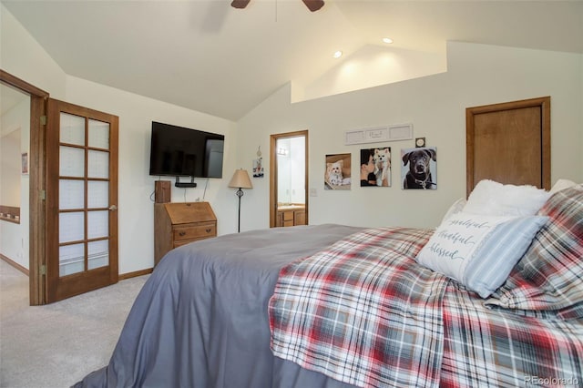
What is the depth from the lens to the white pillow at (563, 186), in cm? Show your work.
Edges: (549, 192), (575, 183)
Real size across the line of sight ≈ 12.7 cm
Apparent size = √((575 − 549)² + (192 − 183)²) = 28 px
Focal length ≈ 280 px
Depth = focal length × real size ÷ apparent size = 280 × 12.7 ÷ 28 = 127.0 cm
